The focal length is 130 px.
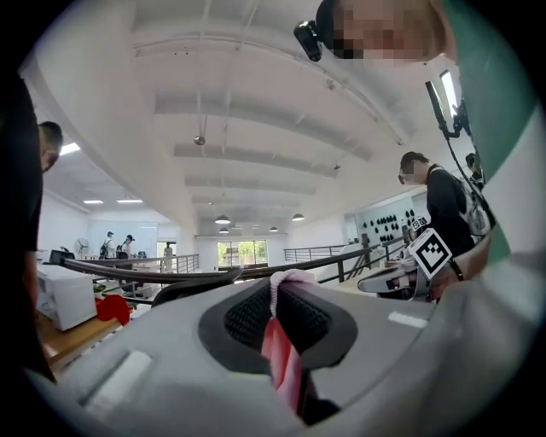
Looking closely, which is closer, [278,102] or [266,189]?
[278,102]

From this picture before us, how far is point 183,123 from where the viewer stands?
2.118 m

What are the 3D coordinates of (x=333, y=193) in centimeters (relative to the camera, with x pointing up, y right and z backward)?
(103.7, 263.2, -527.0)

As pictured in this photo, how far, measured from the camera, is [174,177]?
3.374 meters

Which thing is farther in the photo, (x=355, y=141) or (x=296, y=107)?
(x=355, y=141)

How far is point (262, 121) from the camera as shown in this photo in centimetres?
224.9

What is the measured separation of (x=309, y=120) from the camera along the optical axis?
2439 millimetres

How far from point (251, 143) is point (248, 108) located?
1.117 metres

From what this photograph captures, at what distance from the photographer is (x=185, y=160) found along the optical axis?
10.818ft

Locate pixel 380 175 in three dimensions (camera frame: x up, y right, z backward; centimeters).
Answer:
(140.1, 360.2, -348.2)

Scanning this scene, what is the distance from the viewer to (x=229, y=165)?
12.825 feet

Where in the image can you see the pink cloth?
(281, 366)

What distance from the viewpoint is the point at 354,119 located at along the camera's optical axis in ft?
7.495

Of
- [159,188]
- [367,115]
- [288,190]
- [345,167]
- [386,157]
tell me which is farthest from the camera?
[288,190]

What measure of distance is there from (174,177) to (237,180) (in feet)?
7.503

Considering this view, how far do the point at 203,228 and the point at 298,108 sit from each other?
6.917 metres

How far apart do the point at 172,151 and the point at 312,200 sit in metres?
5.980

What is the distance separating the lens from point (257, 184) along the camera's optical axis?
203.42 inches
